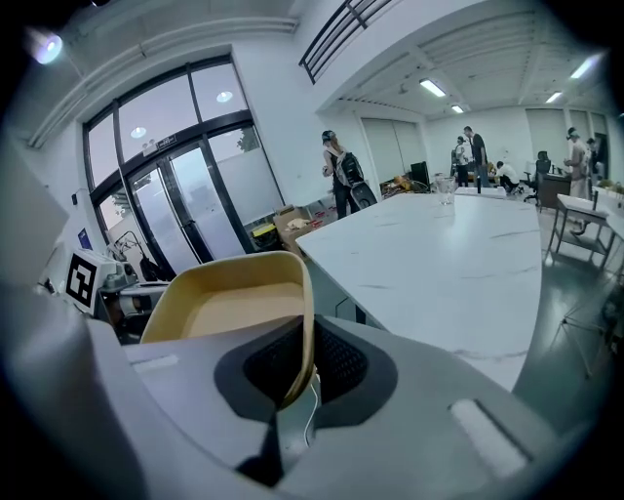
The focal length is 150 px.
(1) Find any table and give the pixel.
Solution: (448, 254)
